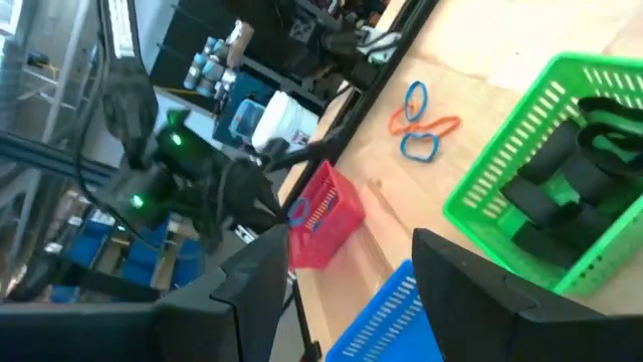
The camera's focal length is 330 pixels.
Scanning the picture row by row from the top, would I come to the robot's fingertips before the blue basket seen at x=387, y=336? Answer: Yes.
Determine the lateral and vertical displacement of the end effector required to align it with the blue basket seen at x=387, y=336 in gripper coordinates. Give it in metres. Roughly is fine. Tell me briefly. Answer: It's 0.06 m right and 0.21 m down.
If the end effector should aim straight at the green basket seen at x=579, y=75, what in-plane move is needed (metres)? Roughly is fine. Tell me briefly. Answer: Correction is 0.18 m right and 0.05 m up.
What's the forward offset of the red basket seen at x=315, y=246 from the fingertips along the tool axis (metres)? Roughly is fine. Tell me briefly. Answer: 0.32 m or so.
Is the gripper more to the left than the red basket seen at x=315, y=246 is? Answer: no
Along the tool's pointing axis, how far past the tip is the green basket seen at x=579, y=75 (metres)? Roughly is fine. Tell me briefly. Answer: 0.16 m from the fingertips.
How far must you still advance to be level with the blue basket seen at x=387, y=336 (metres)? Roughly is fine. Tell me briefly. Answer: 0.16 m ahead.
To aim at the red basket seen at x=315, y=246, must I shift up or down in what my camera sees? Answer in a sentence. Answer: Shift down, then it points at the red basket seen at x=315, y=246.
